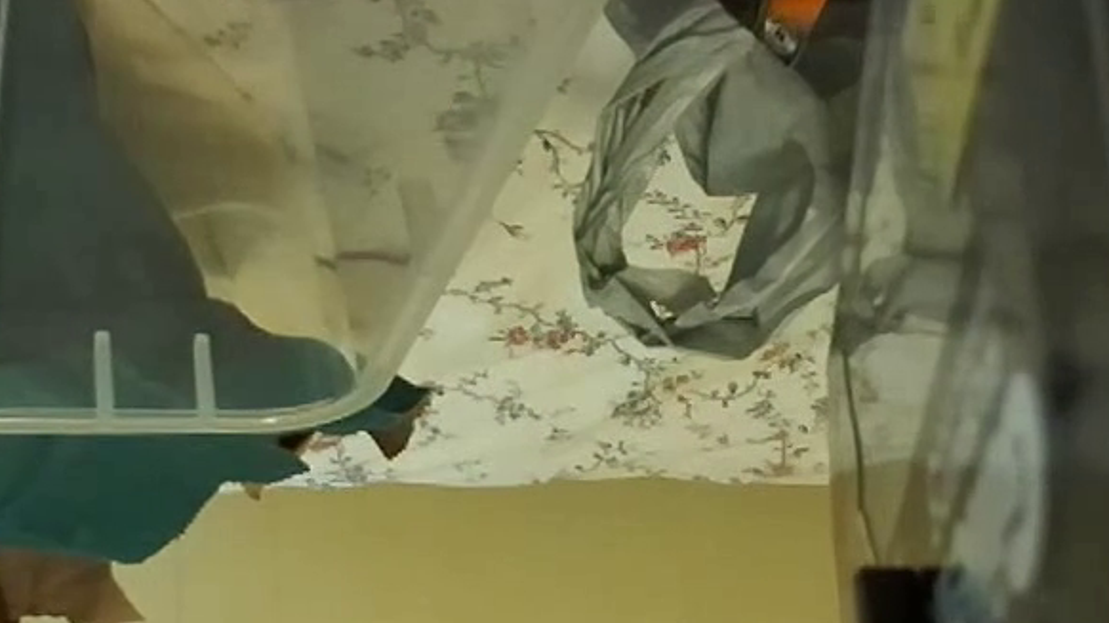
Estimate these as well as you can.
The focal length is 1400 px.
### Let's figure out how wide the grey plastic bag is. Roughly is fine.
Around 106 millimeters.

